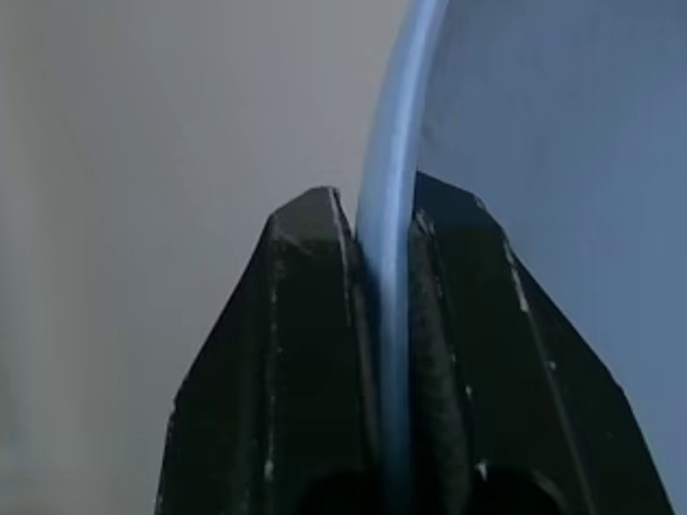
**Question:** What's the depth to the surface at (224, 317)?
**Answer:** About 7.2 cm from the camera.

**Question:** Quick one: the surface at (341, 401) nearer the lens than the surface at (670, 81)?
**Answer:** yes

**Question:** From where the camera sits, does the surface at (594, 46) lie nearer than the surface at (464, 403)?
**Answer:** no

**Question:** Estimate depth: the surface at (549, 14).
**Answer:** Around 13.1 cm.

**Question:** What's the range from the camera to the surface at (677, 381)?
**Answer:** It's roughly 14.7 cm from the lens.

